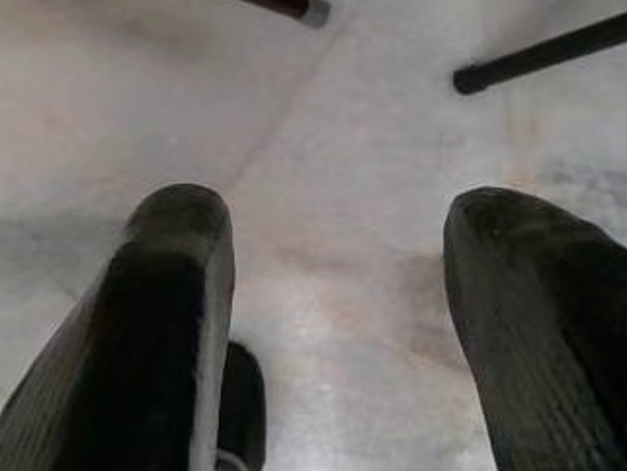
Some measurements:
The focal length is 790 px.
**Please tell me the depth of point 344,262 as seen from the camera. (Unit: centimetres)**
67.1 cm

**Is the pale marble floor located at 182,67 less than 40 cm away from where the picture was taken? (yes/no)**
no

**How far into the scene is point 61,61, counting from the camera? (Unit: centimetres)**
66.6 cm

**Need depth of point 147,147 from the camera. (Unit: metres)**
0.666 m

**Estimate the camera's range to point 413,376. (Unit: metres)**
0.667 m

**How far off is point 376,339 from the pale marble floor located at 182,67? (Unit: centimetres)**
28.3 cm

